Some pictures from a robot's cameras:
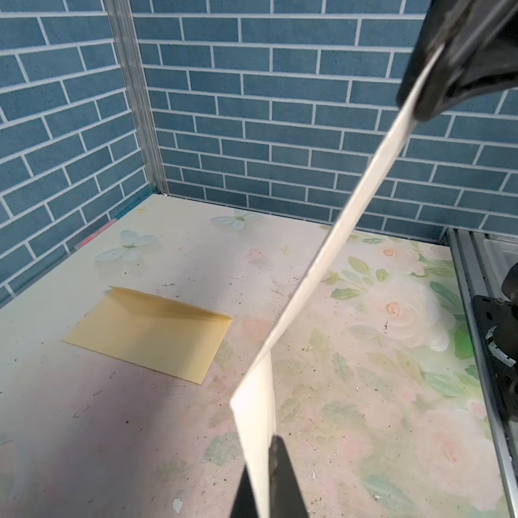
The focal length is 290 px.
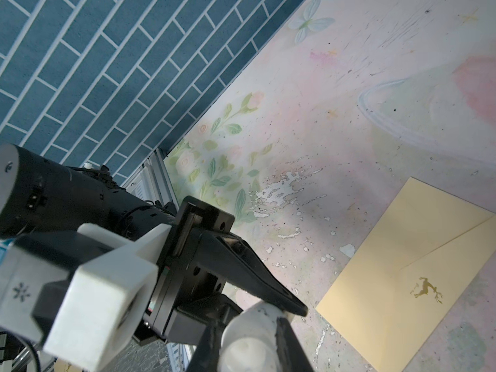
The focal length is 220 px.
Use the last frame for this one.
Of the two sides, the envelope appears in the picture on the right.
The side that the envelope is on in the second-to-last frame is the left.
